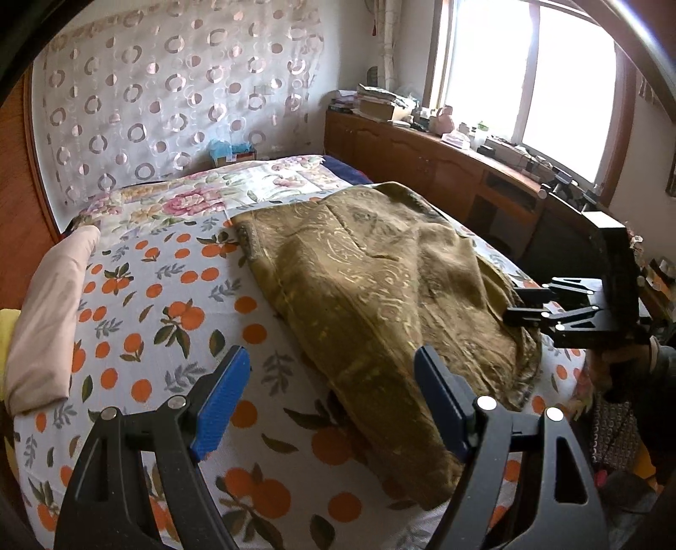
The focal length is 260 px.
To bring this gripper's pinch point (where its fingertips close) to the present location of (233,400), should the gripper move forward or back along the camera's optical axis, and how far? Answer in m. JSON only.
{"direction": "back", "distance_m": 0.041}

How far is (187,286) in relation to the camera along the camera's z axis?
0.752 ft

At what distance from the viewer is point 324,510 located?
4.32 inches

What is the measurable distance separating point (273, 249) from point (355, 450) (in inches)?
7.64

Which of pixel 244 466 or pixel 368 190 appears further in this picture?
pixel 368 190

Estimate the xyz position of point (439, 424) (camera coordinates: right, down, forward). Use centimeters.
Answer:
(3.8, 4.9, 7.6)

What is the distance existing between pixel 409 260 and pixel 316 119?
7.088 feet

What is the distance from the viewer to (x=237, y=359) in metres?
0.101

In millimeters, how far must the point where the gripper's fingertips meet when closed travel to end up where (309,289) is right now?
61

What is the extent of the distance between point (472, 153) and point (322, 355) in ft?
4.945

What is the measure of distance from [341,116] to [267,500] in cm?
220.5

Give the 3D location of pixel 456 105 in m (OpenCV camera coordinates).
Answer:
(0.908, -1.297, 1.411)

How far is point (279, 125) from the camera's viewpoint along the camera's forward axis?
5.729 feet

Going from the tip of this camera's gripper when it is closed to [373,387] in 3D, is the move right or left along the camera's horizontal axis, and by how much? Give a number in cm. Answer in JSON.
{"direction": "right", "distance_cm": 2.3}

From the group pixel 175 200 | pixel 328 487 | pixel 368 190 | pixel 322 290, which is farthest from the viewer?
pixel 175 200

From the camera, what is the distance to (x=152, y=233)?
29.1cm

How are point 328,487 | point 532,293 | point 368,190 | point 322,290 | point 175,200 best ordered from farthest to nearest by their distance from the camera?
point 175,200 → point 368,190 → point 532,293 → point 322,290 → point 328,487

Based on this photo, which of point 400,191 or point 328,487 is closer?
point 328,487

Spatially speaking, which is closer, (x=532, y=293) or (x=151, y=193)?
(x=532, y=293)

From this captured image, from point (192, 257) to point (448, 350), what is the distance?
27.0cm

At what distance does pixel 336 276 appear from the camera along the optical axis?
0.603 ft

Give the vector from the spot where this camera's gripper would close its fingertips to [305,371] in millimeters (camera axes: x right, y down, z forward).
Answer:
(-19, 28, 52)

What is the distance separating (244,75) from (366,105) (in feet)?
2.993

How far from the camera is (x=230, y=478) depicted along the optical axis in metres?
0.117

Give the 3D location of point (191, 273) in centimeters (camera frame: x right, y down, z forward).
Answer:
(-14.4, -1.1, 24.2)

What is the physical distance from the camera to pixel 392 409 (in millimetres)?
124

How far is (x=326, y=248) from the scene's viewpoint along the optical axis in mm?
220
